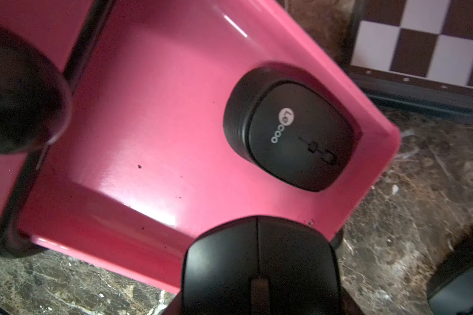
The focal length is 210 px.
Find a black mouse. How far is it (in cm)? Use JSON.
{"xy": [290, 273], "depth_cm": 6.6}
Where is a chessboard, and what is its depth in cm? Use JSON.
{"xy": [447, 39], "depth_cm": 14.4}
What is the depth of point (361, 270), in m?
0.209
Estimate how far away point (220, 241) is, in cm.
6.6
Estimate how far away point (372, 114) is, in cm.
13.3
